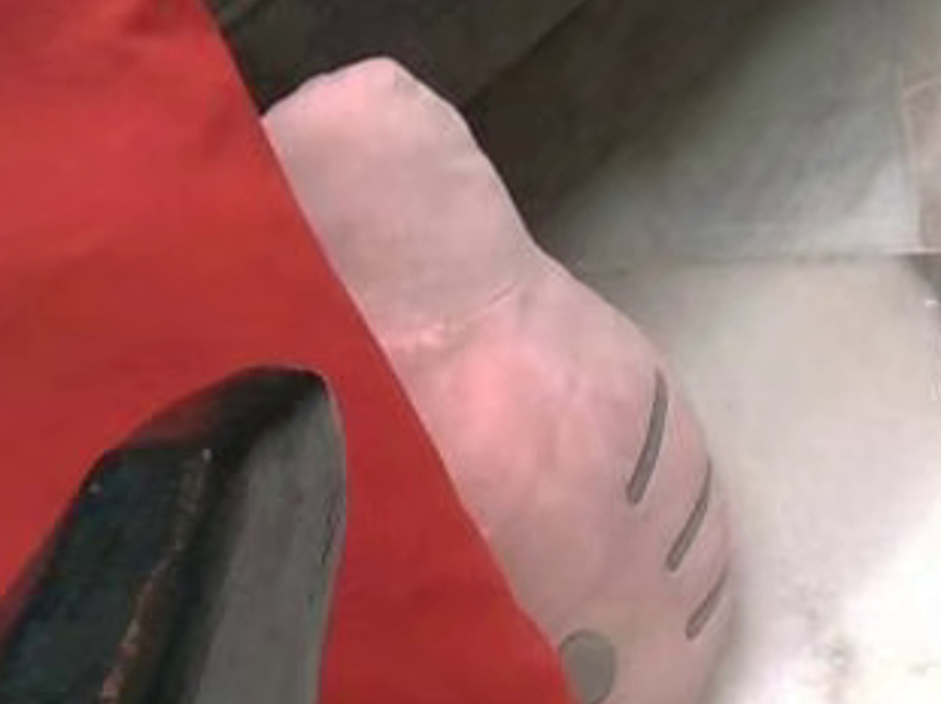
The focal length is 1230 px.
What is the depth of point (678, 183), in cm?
78.6
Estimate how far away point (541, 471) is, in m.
0.482
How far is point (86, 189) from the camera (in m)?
0.307
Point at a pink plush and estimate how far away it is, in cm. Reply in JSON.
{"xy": [541, 386], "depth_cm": 49.0}
